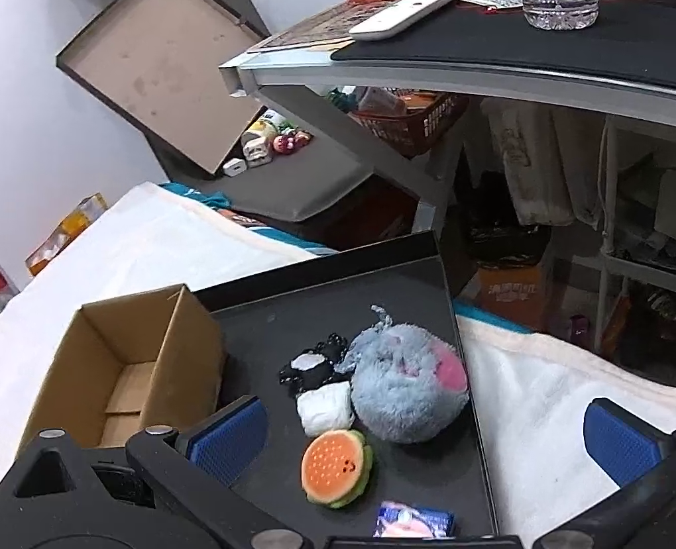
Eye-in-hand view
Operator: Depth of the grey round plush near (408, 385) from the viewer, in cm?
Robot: Looks like 32.0 centimetres.
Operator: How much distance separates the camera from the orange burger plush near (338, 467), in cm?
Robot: Looks like 33.6 centimetres.
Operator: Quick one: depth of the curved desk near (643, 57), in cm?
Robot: 25.5 centimetres, roughly.
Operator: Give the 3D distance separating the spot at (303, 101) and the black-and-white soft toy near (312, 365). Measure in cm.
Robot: Just about 32.6 centimetres.
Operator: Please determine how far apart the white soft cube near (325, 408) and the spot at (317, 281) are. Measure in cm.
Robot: Roughly 17.6 centimetres.
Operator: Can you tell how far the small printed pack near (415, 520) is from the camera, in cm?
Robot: The camera is 29.6 centimetres from the small printed pack near (415, 520).
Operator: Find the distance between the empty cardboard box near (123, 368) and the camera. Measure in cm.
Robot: Looks like 52.1 centimetres.
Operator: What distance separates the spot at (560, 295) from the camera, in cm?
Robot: Depth: 95.1 centimetres.
